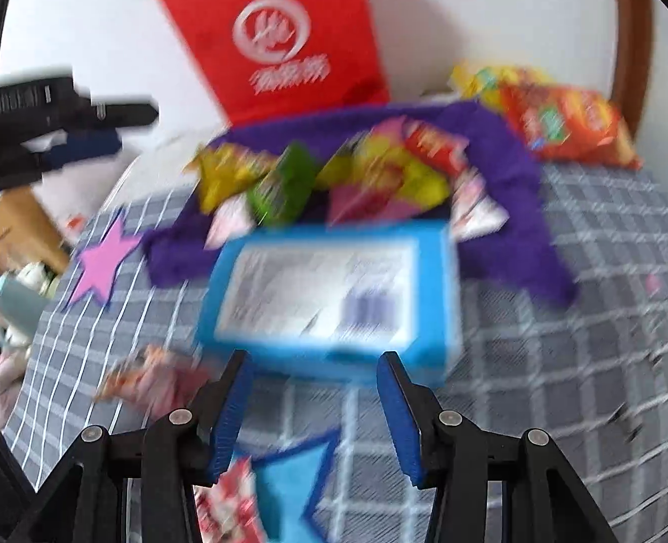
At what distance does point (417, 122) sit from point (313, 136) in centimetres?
12.4

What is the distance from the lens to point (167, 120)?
1.565 feet

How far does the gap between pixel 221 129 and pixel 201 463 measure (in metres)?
0.531

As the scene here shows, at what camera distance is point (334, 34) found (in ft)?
0.888

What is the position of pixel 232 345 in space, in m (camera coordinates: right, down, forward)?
(-0.059, 0.043, 0.171)

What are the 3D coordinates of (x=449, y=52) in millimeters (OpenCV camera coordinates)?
(184, -336, 365)

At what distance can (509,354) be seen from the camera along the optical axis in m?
0.182

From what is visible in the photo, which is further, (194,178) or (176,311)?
(194,178)

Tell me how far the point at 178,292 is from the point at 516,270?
296 mm

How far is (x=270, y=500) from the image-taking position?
158mm

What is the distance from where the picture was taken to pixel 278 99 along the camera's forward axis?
35.0 cm

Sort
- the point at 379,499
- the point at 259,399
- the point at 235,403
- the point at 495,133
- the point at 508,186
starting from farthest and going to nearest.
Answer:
the point at 495,133
the point at 508,186
the point at 259,399
the point at 379,499
the point at 235,403

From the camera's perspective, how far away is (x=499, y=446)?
0.223ft

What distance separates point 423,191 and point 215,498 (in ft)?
0.892

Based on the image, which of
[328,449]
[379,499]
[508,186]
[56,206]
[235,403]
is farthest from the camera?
[56,206]

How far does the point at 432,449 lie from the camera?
68 millimetres

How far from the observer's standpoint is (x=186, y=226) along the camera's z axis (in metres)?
0.276

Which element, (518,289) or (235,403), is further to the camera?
(518,289)

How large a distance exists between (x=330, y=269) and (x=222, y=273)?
0.074m

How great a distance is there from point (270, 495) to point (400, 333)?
136 mm

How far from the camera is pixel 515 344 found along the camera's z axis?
7.25 inches

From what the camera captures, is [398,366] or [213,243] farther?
[213,243]

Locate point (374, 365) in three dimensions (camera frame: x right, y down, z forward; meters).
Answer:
(0.021, 0.047, 0.152)
